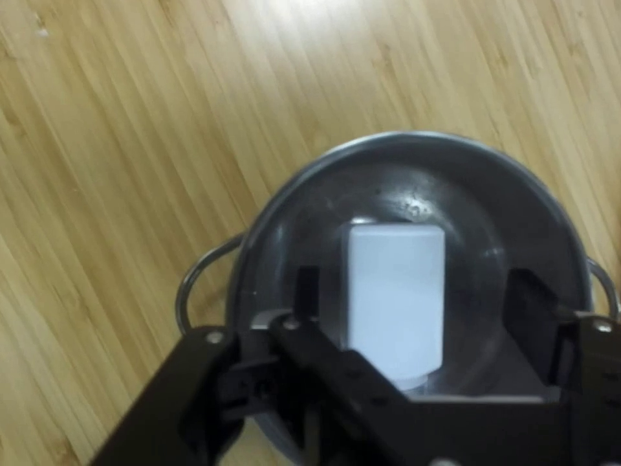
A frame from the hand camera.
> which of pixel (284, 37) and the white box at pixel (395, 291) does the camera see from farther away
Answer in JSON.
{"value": "pixel (284, 37)"}
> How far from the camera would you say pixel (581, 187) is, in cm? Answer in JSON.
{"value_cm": 20.3}
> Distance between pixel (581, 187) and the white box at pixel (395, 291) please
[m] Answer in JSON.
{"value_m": 0.108}
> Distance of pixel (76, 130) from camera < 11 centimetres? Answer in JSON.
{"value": false}
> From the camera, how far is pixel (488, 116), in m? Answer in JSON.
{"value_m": 0.200}
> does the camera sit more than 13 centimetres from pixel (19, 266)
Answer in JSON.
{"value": true}
